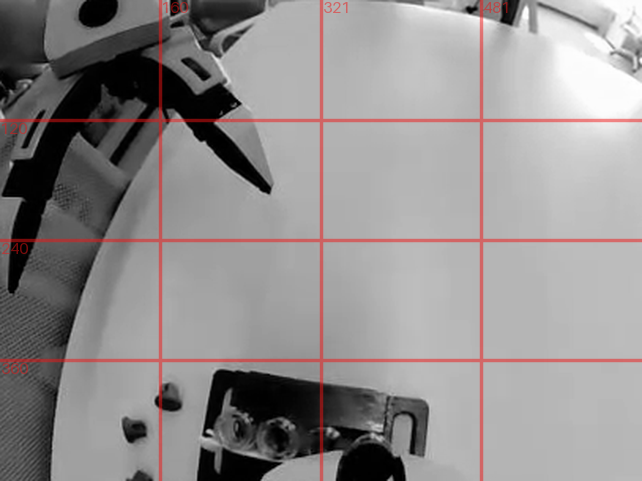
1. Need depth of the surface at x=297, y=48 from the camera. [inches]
16.3 inches
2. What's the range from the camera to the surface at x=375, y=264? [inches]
9.1 inches
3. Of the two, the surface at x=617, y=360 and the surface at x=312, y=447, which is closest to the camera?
The surface at x=312, y=447
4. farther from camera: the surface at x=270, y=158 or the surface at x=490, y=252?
The surface at x=270, y=158
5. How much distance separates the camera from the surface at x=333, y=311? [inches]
8.5 inches
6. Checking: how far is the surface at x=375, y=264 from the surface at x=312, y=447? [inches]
5.3 inches
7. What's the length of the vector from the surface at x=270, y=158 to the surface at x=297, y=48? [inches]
9.1 inches
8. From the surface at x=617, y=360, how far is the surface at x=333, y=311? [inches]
9.1 inches
